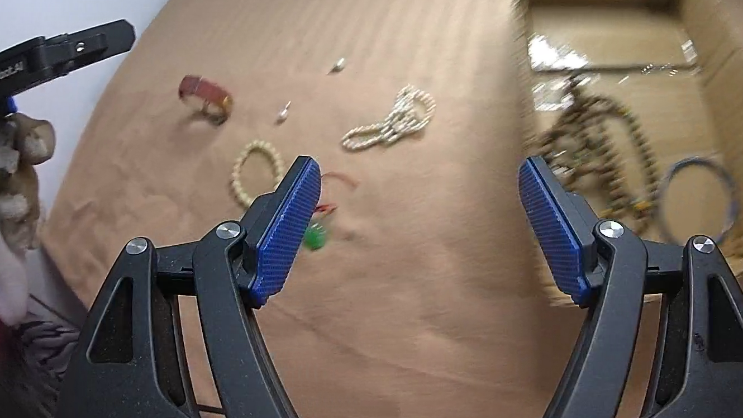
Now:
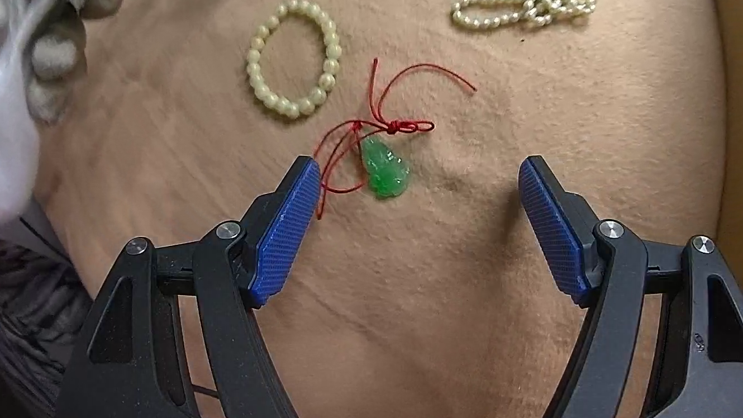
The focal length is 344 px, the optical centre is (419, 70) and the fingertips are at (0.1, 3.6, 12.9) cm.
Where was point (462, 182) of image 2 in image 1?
[353, 235]
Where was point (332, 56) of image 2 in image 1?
[279, 174]
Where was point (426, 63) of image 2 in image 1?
[330, 172]
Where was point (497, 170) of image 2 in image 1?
[371, 226]
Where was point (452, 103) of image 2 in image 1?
[346, 193]
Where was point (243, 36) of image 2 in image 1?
[227, 164]
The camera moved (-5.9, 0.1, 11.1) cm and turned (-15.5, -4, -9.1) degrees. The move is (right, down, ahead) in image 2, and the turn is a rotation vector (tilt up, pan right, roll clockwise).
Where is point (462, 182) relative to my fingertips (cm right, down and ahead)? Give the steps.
Match in image 1: (353, 235)
Lens distortion: too large to triangulate
Depth by eye ~ 12.8 cm
Right of the camera = (x - centre x) * depth / focal length = (462 - 419) * 12.8 / 344 = 1.6 cm
Down from the camera = (y - centre y) * depth / focal length = (182 - 70) * 12.8 / 344 = 4.2 cm
Offset = (right, down, depth) - fingertips = (1.6, 4.2, 12.8) - (0.1, 3.6, 12.9) = (1.5, 0.6, -0.1) cm
Is that point where the fingertips would close? yes
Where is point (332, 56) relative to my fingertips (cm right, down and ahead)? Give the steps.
Match in image 1: (279, 174)
Lens distortion: too large to triangulate
Depth by eye ~ 15.7 cm
Right of the camera = (x - centre x) * depth / focal length = (332 - 419) * 15.7 / 344 = -4.0 cm
Down from the camera = (y - centre y) * depth / focal length = (56 - 70) * 15.7 / 344 = -0.6 cm
Offset = (right, down, depth) - fingertips = (-4.0, -0.6, 15.7) - (0.1, 3.6, 12.9) = (-4.1, -4.2, 2.8) cm
Is that point where the fingertips would close? no
